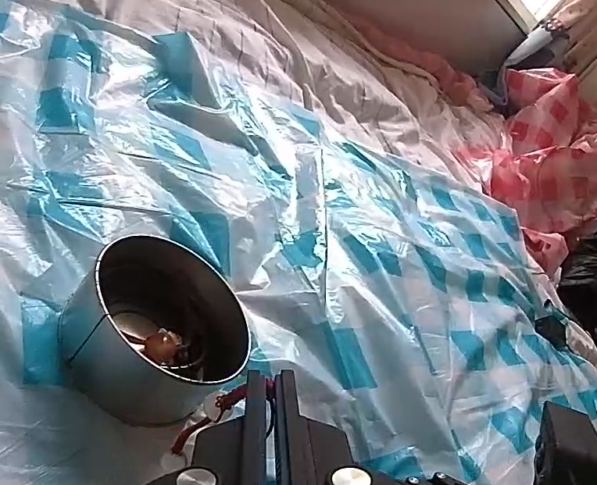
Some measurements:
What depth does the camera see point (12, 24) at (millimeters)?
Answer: About 380 mm
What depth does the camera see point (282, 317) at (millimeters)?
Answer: About 362 mm
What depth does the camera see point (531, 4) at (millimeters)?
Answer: About 1412 mm
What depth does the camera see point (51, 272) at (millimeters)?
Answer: About 250 mm
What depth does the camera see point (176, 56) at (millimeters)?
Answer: About 512 mm
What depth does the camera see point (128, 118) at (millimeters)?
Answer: About 409 mm
